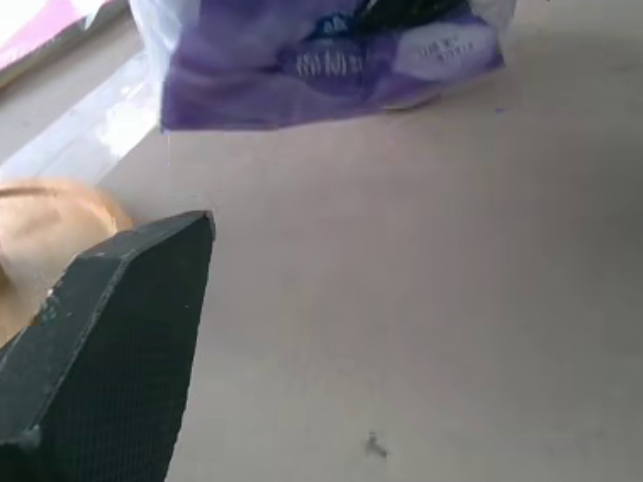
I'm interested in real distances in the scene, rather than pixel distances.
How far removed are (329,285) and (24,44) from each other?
11.90 inches

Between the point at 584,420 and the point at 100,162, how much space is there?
0.884ft

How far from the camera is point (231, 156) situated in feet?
1.167

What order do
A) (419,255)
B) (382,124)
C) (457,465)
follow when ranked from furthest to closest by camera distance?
(382,124)
(419,255)
(457,465)

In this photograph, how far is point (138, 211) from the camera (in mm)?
330

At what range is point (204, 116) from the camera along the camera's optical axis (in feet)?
0.825

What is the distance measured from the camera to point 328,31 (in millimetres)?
243

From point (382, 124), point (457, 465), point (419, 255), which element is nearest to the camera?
point (457, 465)

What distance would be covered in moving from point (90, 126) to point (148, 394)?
0.344m

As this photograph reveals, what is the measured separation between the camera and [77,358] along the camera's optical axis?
0.213ft

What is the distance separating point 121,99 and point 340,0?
0.216m

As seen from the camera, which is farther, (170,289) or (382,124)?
(382,124)

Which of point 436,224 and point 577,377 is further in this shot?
point 436,224

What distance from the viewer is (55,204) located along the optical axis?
327 mm

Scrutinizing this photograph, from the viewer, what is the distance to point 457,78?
0.869 feet

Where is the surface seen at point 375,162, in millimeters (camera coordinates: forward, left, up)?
(341, -28, 40)

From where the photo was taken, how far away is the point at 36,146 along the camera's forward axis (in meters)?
0.381

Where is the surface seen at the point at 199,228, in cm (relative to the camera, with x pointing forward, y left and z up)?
(9.8, 1.7, 0.2)

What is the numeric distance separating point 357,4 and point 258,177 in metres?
0.121

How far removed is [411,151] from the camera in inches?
13.55

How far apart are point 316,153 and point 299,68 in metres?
0.106

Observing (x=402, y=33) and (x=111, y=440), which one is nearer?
(x=111, y=440)

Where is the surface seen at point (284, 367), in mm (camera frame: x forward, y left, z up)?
(252, 13, -46)
